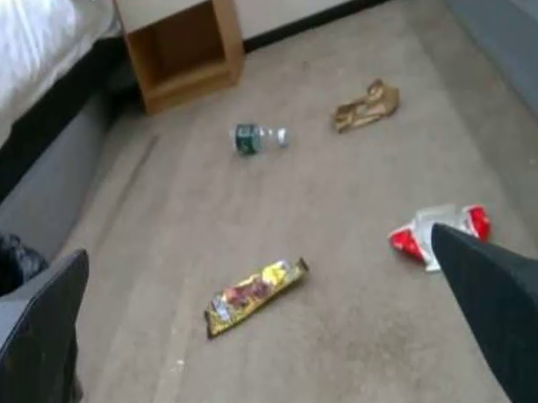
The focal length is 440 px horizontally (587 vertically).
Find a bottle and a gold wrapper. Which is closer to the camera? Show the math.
Bottle: pixel (252, 138), depth ≈ 124.2 cm
Gold wrapper: pixel (237, 303), depth ≈ 82.4 cm
Comparison: 82.4 < 124.2
Closer to the camera: gold wrapper
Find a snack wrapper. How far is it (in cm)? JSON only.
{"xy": [412, 239], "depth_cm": 75.8}
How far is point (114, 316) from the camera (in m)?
0.949
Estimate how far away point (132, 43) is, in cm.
177.4
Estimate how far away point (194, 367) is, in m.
0.763
